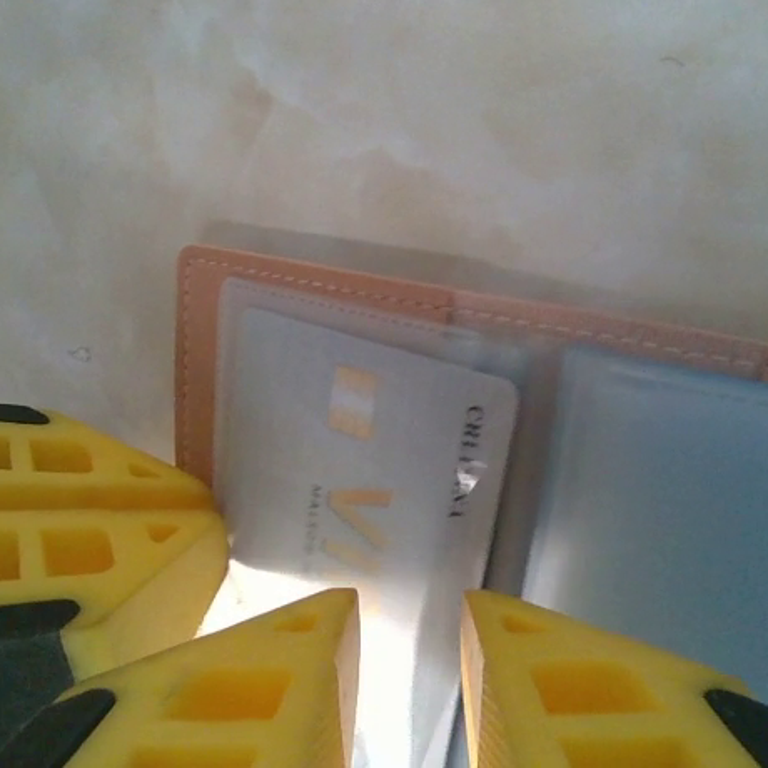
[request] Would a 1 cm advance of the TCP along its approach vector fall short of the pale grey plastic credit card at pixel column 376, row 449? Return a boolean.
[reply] true
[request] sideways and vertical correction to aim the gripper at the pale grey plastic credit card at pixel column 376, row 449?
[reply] left by 0.6 cm, up by 1.5 cm
